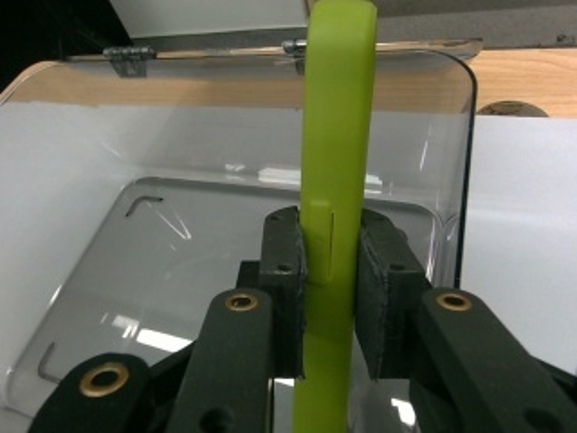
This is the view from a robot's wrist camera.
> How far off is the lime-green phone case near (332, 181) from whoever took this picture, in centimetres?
8.5 cm
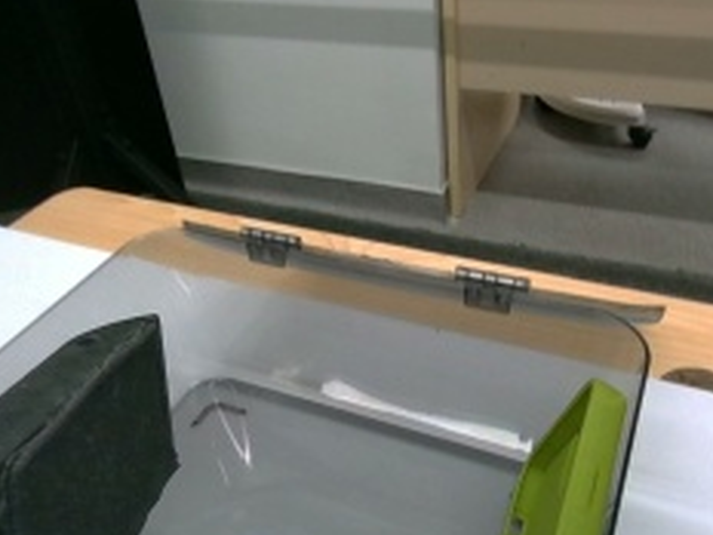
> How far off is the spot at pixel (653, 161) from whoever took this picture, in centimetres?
175.2 cm
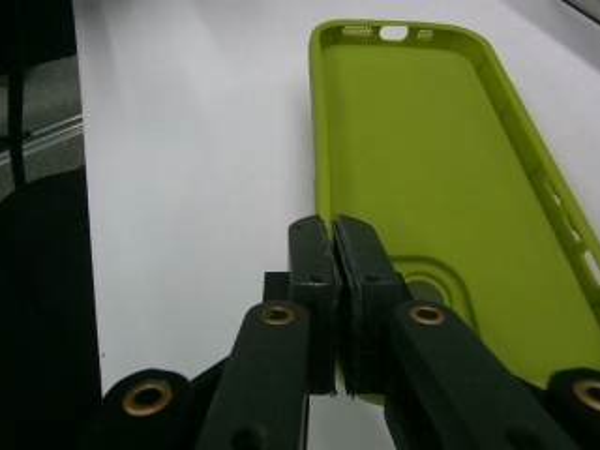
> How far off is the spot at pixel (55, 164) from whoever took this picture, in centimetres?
110.2 cm
